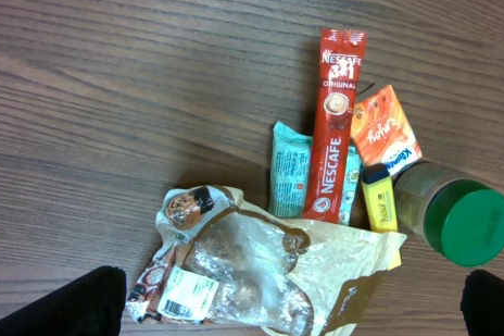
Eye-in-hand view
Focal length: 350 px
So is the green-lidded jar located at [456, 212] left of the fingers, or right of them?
right
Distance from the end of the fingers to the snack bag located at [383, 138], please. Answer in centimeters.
22.5cm
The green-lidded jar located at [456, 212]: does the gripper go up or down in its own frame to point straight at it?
down
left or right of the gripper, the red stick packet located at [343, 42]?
right
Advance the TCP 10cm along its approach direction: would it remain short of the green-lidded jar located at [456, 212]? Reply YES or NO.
YES
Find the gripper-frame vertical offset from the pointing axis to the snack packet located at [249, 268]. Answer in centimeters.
down 13.5cm
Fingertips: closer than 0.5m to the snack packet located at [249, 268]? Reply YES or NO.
YES
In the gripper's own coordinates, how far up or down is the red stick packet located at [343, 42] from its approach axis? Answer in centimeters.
up 4.1cm
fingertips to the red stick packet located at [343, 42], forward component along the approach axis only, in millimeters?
191mm
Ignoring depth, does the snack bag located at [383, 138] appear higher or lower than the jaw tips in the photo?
higher
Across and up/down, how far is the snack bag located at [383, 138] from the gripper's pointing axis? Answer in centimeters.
right 7.4cm, down 3.9cm
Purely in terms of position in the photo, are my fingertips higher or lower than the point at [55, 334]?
higher
